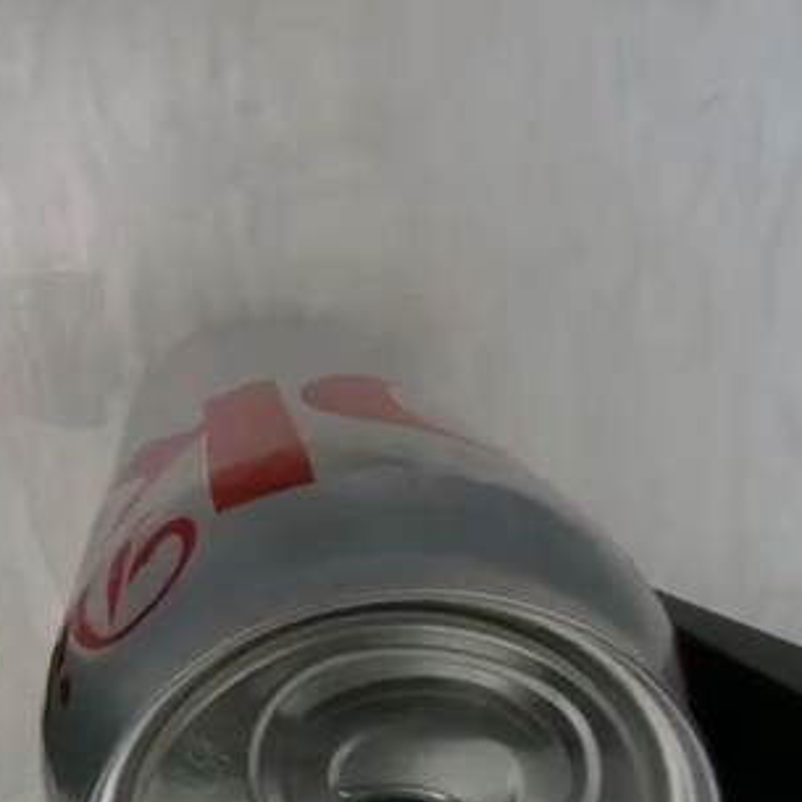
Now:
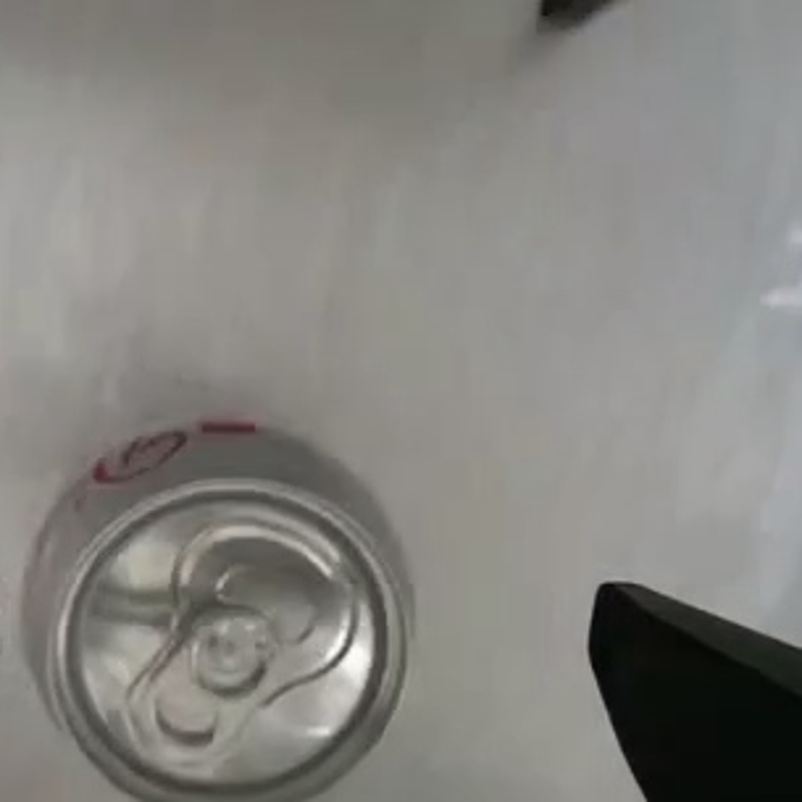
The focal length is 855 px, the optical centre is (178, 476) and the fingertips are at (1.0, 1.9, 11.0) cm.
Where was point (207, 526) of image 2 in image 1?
[281, 682]
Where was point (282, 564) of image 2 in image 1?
[442, 697]
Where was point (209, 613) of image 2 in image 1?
out of view
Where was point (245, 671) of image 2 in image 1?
out of view
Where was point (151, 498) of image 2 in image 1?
[162, 692]
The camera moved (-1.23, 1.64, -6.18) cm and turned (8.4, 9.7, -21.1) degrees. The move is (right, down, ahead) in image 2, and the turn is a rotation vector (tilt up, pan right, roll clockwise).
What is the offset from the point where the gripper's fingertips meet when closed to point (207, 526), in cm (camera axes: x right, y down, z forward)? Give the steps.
Same point in image 1: (281, 682)
Lens distortion: small
Corrected for the turn = (281, 682) rotated by (-8.4, -9.7, 21.1) degrees = (31, 816)
Disparity in y = 816 - 526 = 290 px
Pixels from centre = 816 - 476 = 340 px
Depth = (focal length × move down - pixels from centre × move ahead) / disparity = (855 × 1.64 - 340 × (-6.18)) / 290 = (1402.2 - (-2101.2)) / 290 = 3503.4 / 290 = 12.1 cm
Right of the camera = (x - centre x) × depth / focal length = (207 - 178) × 12.1 / 855 = 0.4 cm
Down from the camera = (y - centre y) × depth / focal length = (526 - 476) × 12.1 / 855 = 0.7 cm
Offset = (right, down, depth) - fingertips = (0.4, 0.7, 12.1) - (1.0, 1.9, 11.0) = (-0.6, -1.2, 1.1) cm
Between the fingers? maybe
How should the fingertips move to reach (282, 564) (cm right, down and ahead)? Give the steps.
Same point in image 1: (442, 697)
Lens distortion: small
Corrected for the turn = (442, 697) rotated by (-8.4, -9.7, 21.1) degrees = (182, 884)
Disparity in y = 884 - 564 = 320 px
Pixels from centre = 884 - 476 = 408 px
Depth = (focal length × move down - pixels from centre × move ahead) / disparity = (855 × 1.64 - 408 × (-6.18)) / 320 = (1402.2 - (-2521.44)) / 320 = 3923.64 / 320 = 12.3 cm
Right of the camera = (x - centre x) × depth / focal length = (282 - 178) × 12.3 / 855 = 1.5 cm
Down from the camera = (y - centre y) × depth / focal length = (564 - 476) × 12.3 / 855 = 1.3 cm
Offset = (right, down, depth) - fingertips = (1.5, 1.3, 12.3) - (1.0, 1.9, 11.0) = (0.5, -0.6, 1.3) cm
Between the fingers? maybe
